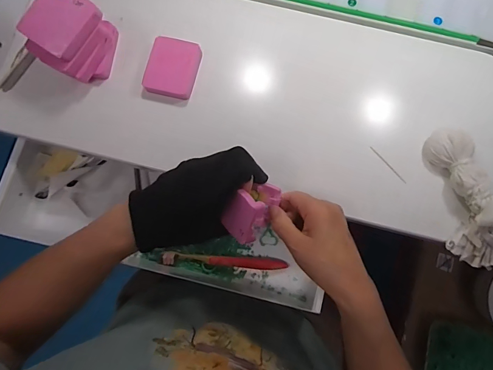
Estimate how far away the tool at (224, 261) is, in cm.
49.7
